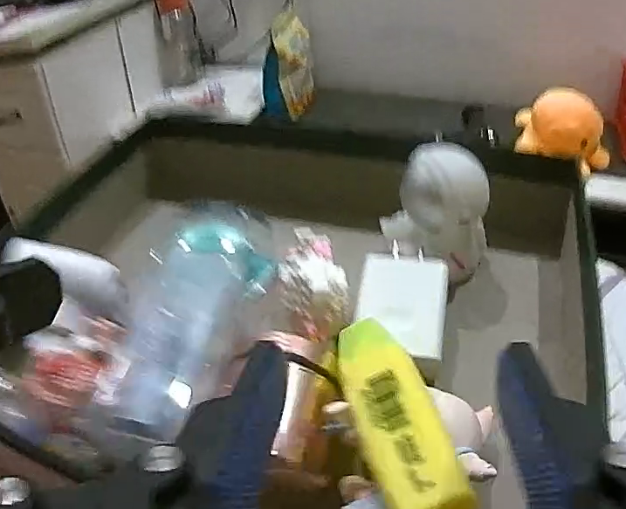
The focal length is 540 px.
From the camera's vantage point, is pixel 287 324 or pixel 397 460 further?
pixel 287 324

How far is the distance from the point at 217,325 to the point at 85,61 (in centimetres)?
101.0

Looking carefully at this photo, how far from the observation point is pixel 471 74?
1.155 meters

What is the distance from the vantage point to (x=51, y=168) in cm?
103.1

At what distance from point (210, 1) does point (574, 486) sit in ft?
4.530

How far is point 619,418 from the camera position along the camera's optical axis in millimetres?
198

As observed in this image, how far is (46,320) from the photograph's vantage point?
0.407ft

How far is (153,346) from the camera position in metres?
0.183

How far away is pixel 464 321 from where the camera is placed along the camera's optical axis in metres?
0.255

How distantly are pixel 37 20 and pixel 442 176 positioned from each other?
40.14 inches

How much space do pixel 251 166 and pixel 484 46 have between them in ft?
3.185

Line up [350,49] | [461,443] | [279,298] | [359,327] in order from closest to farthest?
[461,443] < [359,327] < [279,298] < [350,49]

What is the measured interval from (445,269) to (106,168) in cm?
21.2

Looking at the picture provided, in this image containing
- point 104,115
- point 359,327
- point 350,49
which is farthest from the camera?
point 350,49

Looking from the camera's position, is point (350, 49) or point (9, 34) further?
point (350, 49)

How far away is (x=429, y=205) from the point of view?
0.251 meters

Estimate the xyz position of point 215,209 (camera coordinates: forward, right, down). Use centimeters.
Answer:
(28.8, -5.3, -2.3)

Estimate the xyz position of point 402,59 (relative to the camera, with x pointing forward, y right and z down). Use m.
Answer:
(1.193, 0.202, -0.456)

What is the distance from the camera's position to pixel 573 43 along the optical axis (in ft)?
3.360

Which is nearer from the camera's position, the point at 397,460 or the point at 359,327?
the point at 397,460

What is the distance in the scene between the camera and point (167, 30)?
1192mm

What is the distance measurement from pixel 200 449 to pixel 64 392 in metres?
0.116

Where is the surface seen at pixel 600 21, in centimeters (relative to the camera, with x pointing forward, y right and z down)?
(97.1, 61.4, -50.8)
